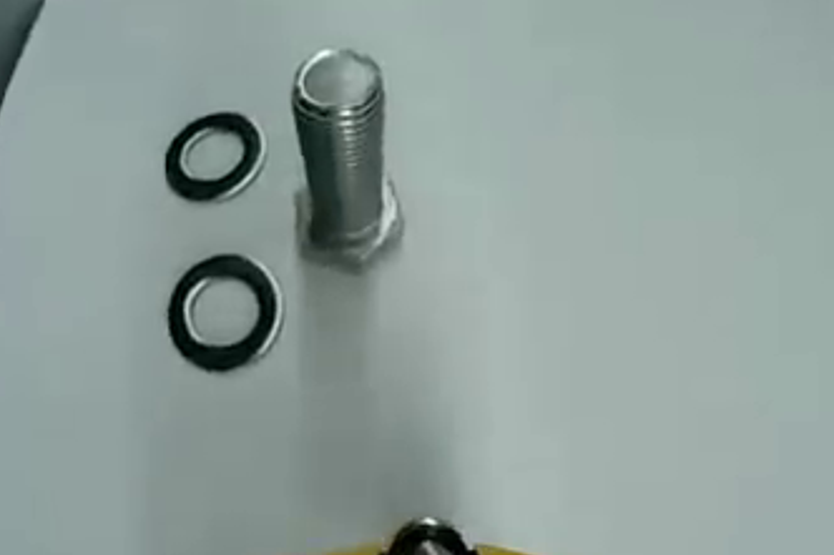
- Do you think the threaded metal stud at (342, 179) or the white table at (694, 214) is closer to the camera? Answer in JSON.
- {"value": "threaded metal stud"}
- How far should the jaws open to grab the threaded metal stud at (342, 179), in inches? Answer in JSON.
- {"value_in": 0.7}
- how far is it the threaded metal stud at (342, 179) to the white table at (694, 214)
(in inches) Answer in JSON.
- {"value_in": 5.2}
